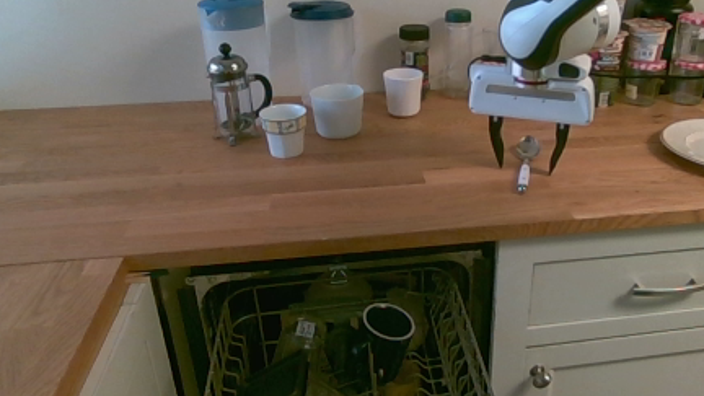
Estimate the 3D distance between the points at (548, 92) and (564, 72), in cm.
5.0
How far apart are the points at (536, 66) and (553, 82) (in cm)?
14.7
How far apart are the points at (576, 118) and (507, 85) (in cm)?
11.8
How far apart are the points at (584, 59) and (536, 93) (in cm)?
8.8
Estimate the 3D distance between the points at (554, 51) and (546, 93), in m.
0.184
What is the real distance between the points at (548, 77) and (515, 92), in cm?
6.8
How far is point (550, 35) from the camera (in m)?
0.815
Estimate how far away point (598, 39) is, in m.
0.883
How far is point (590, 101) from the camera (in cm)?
99.4
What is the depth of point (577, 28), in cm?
84.9
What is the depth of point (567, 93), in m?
1.007
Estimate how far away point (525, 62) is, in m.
0.855
